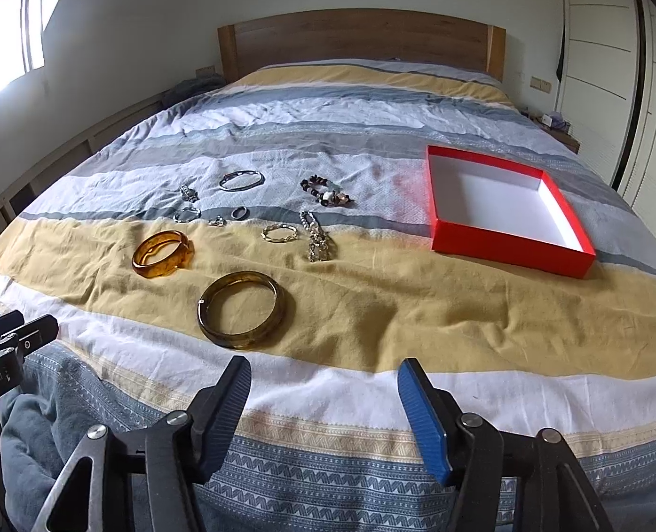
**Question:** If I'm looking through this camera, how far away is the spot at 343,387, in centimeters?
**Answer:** 18 cm.

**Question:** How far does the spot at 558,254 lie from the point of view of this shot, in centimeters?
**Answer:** 24 cm.

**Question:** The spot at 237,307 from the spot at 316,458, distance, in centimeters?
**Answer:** 14 cm.

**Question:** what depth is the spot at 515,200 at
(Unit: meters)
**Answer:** 0.36 m.

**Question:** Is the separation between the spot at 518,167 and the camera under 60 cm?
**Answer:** Yes.

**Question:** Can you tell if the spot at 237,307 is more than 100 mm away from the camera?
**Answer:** Yes.

